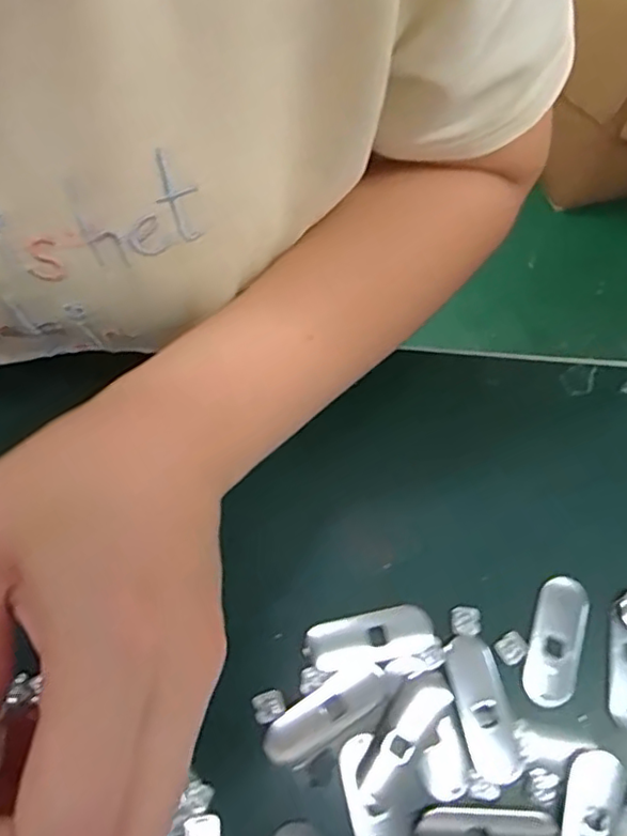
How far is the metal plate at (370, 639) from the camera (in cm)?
25.6
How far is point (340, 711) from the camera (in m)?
0.242
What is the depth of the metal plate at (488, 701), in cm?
24.7
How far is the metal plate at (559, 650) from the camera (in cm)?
25.9
